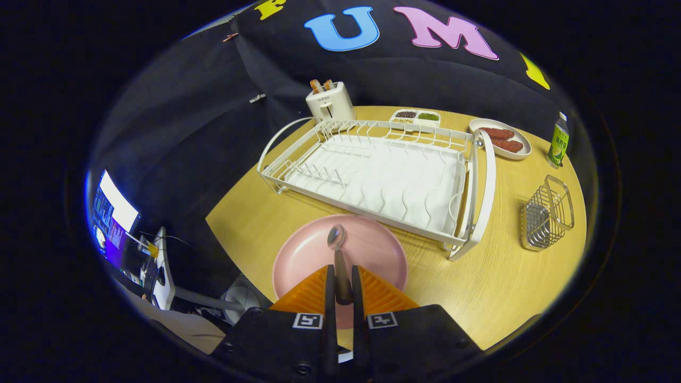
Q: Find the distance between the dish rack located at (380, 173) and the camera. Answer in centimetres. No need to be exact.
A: 34cm.
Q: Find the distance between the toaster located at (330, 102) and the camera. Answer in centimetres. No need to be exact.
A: 41cm.
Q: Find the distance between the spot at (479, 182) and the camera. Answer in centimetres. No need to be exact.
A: 27cm.
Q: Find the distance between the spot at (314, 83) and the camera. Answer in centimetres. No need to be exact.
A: 42cm.
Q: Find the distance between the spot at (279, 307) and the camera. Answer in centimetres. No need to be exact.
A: 8cm.
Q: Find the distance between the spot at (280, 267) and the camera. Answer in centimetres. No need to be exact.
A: 24cm.
